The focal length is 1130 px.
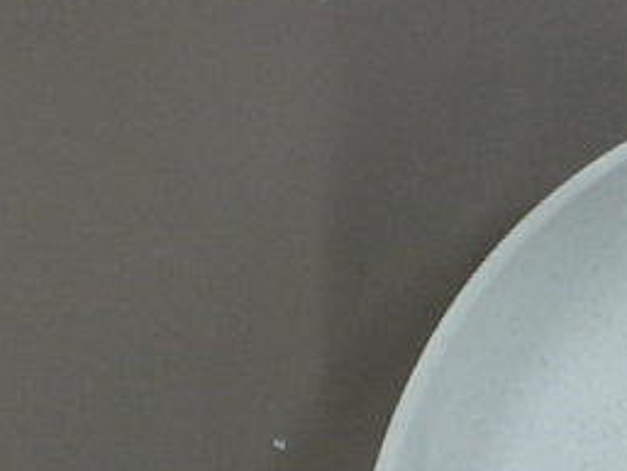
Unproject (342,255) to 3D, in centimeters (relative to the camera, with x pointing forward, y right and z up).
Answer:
(22.4, 0.6, -0.4)

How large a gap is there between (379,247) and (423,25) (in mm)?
45

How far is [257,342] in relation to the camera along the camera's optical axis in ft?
0.73

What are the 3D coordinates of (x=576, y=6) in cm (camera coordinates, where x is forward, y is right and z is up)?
(23.0, 5.4, 4.7)

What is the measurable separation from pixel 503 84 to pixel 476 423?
67 mm

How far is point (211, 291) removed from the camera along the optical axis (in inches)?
8.71

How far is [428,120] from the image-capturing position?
22.6cm

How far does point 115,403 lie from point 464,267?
0.07 m

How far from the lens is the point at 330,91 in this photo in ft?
0.73

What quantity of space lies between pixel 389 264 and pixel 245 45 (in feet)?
0.17

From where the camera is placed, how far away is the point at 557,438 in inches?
8.82

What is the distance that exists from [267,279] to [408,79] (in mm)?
49

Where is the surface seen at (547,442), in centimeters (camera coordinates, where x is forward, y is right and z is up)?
(22.4, 4.5, -3.9)

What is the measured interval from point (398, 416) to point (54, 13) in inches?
3.95

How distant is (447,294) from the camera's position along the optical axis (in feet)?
0.74

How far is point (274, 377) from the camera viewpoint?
22.3 cm

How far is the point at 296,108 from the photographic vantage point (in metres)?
0.22

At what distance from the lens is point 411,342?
0.742 feet
